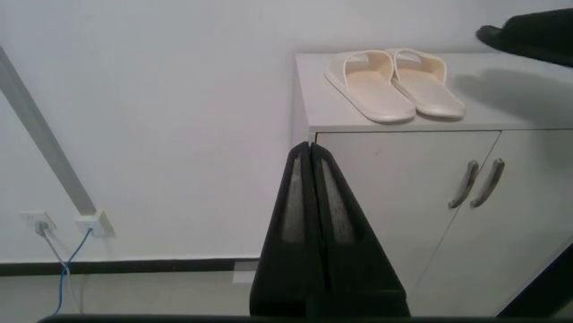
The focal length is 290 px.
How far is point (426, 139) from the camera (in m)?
0.322
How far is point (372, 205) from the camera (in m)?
0.382
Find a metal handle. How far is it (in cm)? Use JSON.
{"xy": [498, 162], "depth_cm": 34.6}
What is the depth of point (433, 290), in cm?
54.7
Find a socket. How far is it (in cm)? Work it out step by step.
Pixel: (96, 222)
Edges: (81, 229), (109, 222)
Apparent size = sqrt((109 - 81)**2 + (229 - 222)**2) = 29 px
Real size ~ 6.6 cm
Depth = focal length * real size / apparent size = 290 * 6.6 / 29 = 66.0 cm
